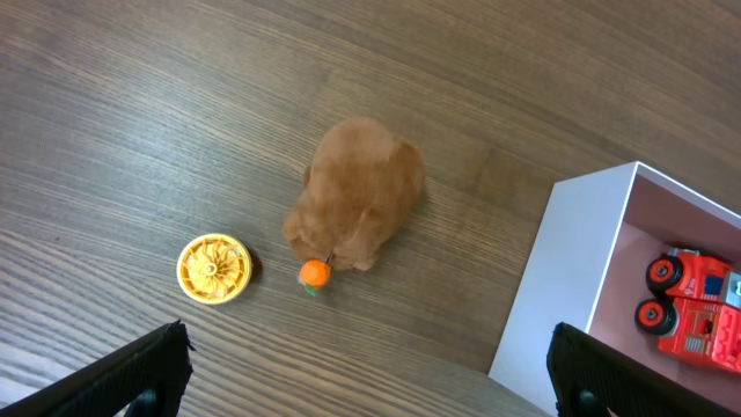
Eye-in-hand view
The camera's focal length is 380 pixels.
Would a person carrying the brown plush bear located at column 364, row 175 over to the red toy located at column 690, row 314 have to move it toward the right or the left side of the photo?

right

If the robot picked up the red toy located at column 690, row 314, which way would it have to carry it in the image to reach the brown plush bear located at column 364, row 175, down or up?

up

